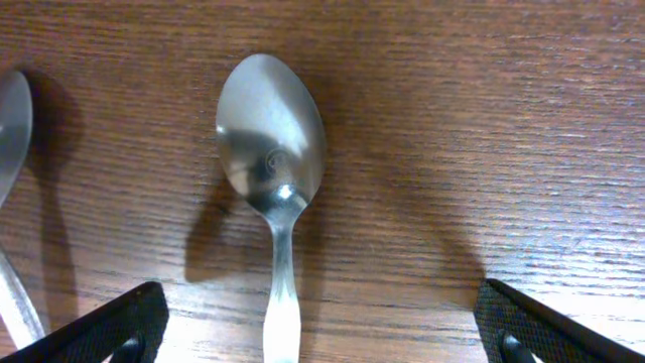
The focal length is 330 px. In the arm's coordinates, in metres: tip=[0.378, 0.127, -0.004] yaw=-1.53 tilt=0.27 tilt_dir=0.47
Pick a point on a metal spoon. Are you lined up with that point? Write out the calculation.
Metal spoon: at (23, 324)
Spot straight below the gripper: (323, 286)
Gap right in the picture: about -0.097 m
Gap up in the picture: about -0.015 m
Picture right, in the arm's axes = (cos(yaw), sin(yaw)) = (cos(-1.53), sin(-1.53)) = (0.041, -0.999)
Picture up, in the arm's axes = (-sin(yaw), cos(yaw)) = (0.999, 0.041)
Move = gap right * picture right + gap up * picture up = -0.097 * (0.041, -0.999) + (-0.015) * (0.999, 0.041) = (-0.019, 0.096) m
Target = tip + move = (0.378, 0.127) + (-0.019, 0.096) = (0.359, 0.223) m
Distance to move = sqrt((-0.019)^2 + 0.096^2) = 0.098 m
Lined up (within 0.02 m)? 0.098 >= 0.02, so no
